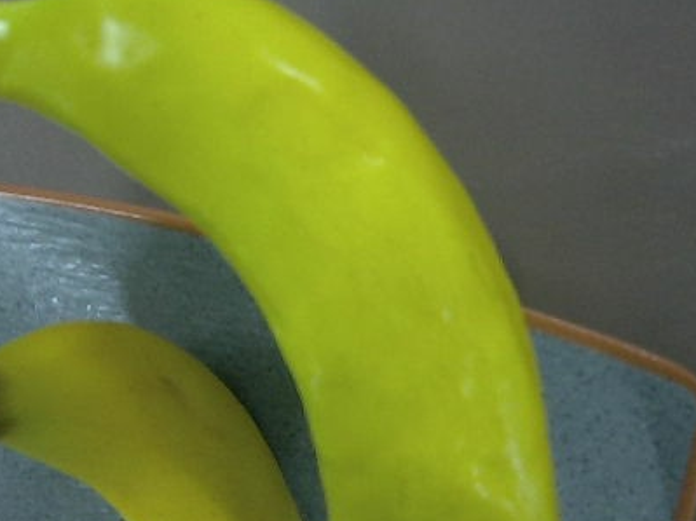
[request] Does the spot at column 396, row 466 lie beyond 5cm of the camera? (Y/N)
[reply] Y
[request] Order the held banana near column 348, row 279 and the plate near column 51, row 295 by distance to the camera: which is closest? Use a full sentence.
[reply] Looking at the held banana near column 348, row 279 and the plate near column 51, row 295, the camera sits closer to the held banana.
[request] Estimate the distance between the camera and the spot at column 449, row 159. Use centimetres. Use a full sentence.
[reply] Measured from the camera, the spot at column 449, row 159 is 25.2cm away.
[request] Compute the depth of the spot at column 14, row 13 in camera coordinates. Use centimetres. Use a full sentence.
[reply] The distance from the camera to the spot at column 14, row 13 is 13.6cm.
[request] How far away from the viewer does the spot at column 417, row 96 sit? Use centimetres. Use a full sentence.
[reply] Measured from the camera, the spot at column 417, row 96 is 25.1cm away.
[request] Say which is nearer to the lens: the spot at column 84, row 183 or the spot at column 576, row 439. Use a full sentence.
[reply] Between the spot at column 84, row 183 and the spot at column 576, row 439, the lens is nearest to the spot at column 576, row 439.
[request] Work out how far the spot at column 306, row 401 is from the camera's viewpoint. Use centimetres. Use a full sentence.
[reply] The spot at column 306, row 401 is at a depth of 12.5cm.
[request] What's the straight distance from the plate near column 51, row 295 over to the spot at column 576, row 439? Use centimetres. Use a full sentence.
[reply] The plate near column 51, row 295 and the spot at column 576, row 439 are 14.8cm apart.
